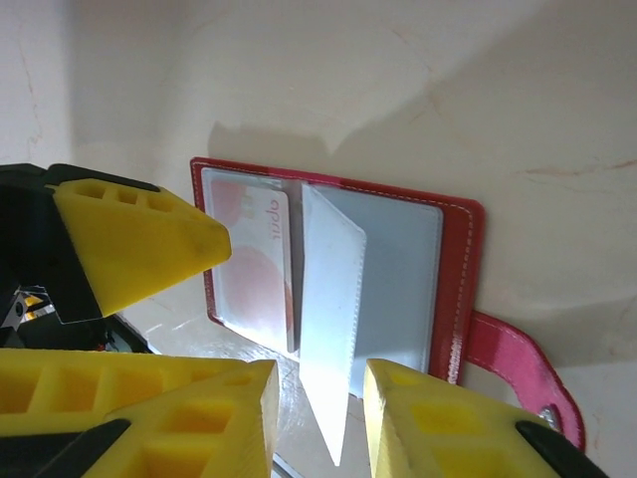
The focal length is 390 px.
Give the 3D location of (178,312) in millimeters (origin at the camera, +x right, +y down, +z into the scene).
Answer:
(-103, 55, 293)

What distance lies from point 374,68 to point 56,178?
12.2 centimetres

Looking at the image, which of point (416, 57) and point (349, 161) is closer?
point (416, 57)

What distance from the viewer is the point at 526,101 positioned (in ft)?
0.368

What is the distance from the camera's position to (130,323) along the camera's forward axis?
36.1 cm

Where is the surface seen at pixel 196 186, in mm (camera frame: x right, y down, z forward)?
(-69, -30, 226)

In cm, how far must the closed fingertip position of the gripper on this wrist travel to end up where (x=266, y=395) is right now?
2.1

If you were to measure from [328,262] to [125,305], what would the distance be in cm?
8.7

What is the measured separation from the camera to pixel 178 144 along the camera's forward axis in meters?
0.231

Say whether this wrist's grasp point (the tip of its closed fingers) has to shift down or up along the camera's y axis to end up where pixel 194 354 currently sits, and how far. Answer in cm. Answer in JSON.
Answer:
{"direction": "down", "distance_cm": 5.4}

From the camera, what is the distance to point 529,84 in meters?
0.111

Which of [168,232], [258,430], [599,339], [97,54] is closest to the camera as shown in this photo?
[258,430]

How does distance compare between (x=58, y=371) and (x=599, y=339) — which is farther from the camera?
(x=599, y=339)

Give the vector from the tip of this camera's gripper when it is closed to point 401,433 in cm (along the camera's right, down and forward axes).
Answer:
(1.2, -0.4, -3.4)

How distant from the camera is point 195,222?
0.495 ft

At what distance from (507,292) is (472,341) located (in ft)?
0.074

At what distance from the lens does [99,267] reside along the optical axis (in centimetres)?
15.1

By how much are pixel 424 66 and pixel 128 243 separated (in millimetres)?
124

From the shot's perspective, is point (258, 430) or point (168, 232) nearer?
point (258, 430)

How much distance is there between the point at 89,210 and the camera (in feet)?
0.454

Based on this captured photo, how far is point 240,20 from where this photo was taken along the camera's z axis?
174 millimetres

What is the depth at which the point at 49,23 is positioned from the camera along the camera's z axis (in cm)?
29.7

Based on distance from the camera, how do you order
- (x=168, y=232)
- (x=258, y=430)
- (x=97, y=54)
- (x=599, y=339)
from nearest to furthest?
1. (x=258, y=430)
2. (x=599, y=339)
3. (x=168, y=232)
4. (x=97, y=54)

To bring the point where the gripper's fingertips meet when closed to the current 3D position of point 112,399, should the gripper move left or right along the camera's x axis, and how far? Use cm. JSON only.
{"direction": "left", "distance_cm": 4.4}

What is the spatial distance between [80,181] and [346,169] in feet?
0.336

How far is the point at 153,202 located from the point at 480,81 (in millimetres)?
126

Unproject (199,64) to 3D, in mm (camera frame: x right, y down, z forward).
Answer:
(-60, -90, 199)
